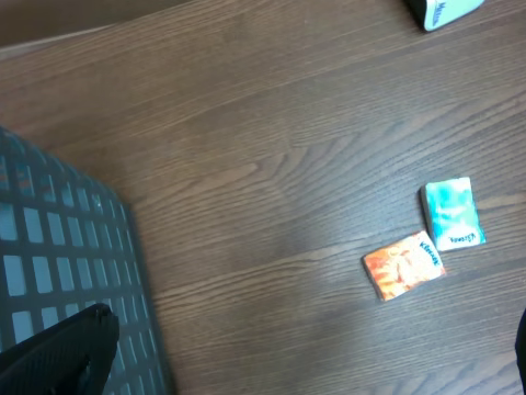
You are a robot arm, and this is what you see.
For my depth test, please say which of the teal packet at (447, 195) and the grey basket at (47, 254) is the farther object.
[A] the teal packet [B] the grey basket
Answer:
A
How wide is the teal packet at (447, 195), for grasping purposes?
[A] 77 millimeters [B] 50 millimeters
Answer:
B
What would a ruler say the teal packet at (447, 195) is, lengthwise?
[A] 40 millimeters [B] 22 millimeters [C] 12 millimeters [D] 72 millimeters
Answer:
D
